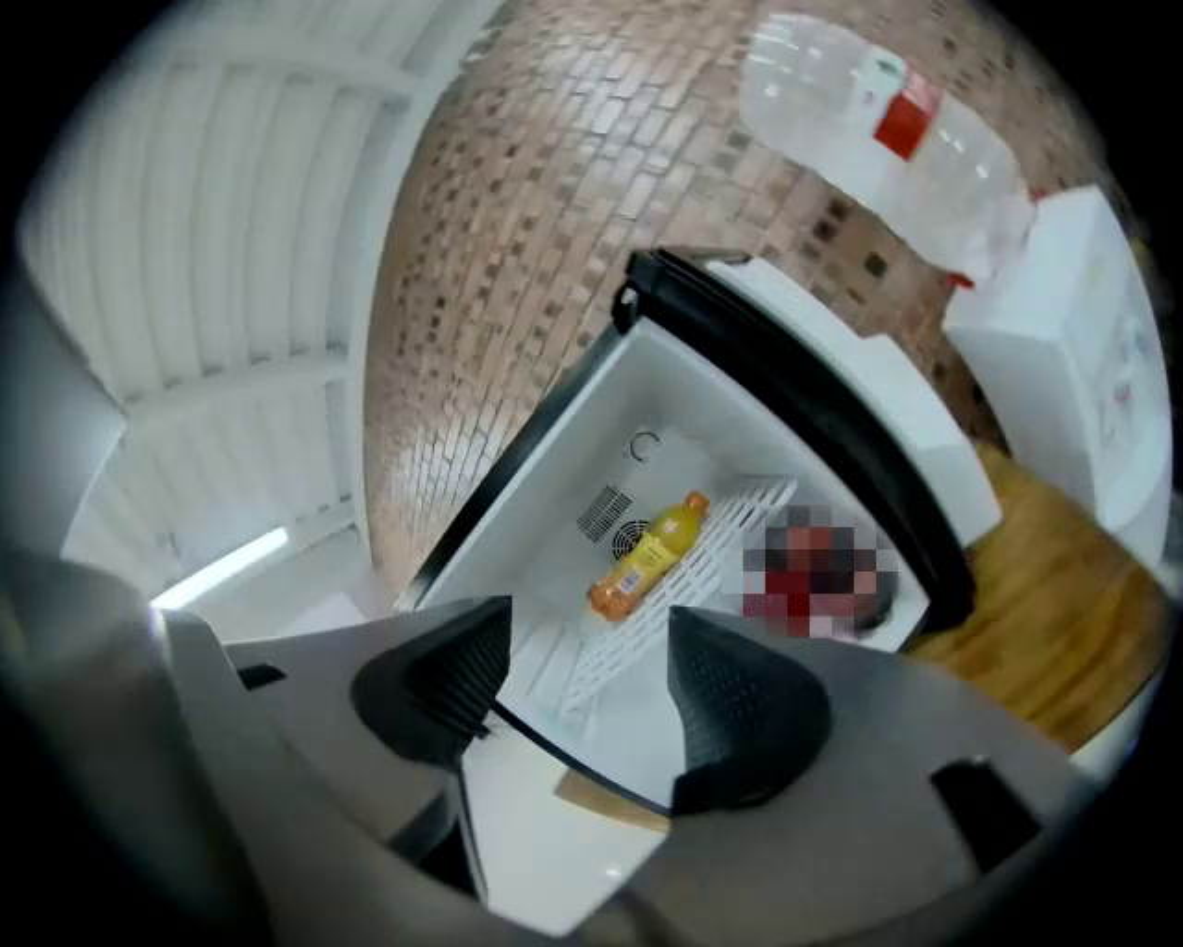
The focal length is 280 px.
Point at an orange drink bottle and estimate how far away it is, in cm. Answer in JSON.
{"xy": [649, 553], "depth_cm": 34.9}
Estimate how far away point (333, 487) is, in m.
1.96
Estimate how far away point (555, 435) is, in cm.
24.0
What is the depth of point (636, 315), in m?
0.22
